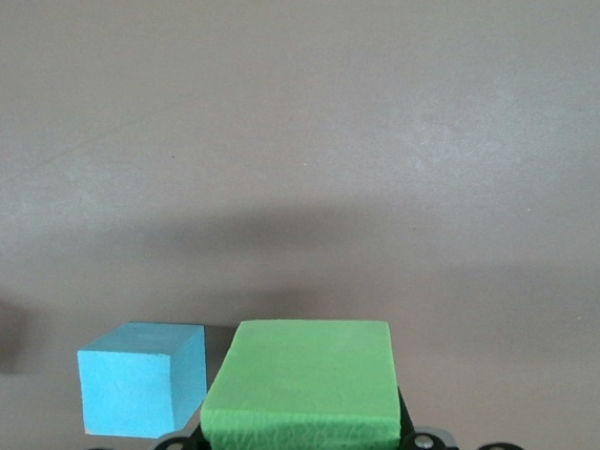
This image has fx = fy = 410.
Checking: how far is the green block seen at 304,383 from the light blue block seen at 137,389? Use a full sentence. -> The distance from the green block seen at 304,383 to the light blue block seen at 137,389 is 18.4 cm.
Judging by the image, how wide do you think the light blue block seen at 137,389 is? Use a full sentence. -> Measured across, the light blue block seen at 137,389 comes to 8.2 cm.
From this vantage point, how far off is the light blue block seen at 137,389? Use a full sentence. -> The distance from the camera to the light blue block seen at 137,389 is 25.9 cm.
